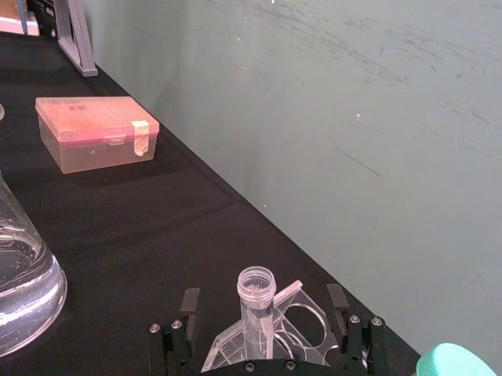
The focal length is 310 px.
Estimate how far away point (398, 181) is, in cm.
61.2
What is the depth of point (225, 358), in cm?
17.0
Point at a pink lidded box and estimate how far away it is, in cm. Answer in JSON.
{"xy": [95, 132], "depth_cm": 33.8}
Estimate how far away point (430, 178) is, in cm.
56.9
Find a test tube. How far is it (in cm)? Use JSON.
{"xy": [257, 301], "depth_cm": 14.2}
